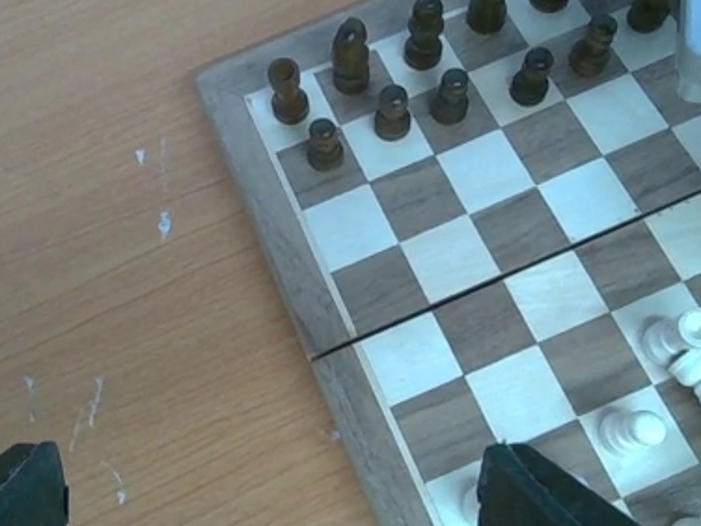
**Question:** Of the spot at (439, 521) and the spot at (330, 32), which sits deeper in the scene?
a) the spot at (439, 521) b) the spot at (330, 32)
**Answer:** b

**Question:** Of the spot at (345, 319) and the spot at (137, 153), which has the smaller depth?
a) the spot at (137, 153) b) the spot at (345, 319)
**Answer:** b

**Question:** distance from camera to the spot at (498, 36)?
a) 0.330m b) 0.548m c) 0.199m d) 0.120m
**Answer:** a

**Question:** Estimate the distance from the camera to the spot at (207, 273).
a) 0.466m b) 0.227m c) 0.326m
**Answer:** c

